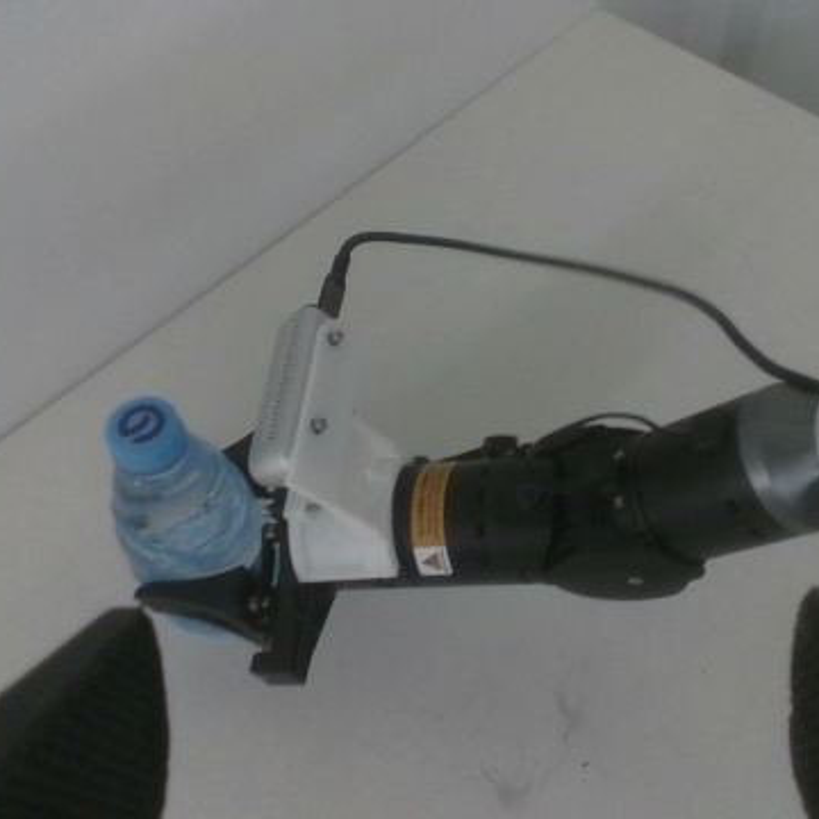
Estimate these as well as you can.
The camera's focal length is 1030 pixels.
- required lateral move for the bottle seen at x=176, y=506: left
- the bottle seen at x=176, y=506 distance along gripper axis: 0.30 m
